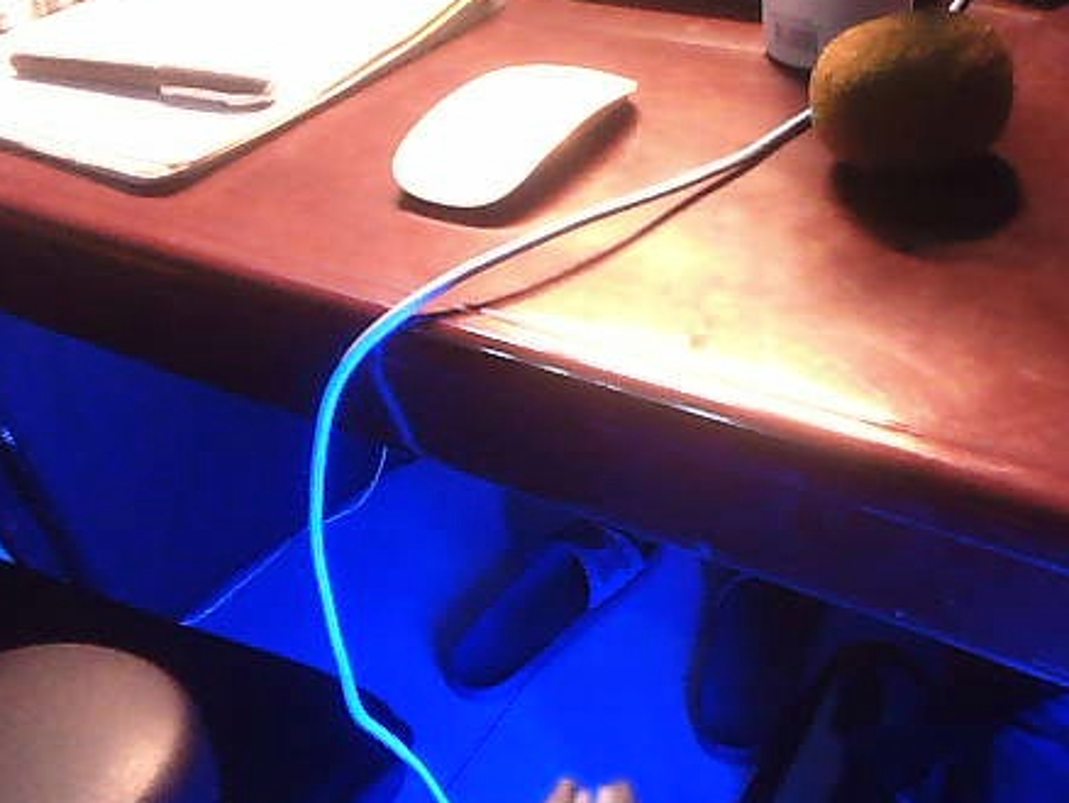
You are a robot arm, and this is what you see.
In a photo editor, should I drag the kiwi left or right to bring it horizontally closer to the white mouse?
Left.
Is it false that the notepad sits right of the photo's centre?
Yes.
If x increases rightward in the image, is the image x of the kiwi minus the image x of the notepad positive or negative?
Positive.
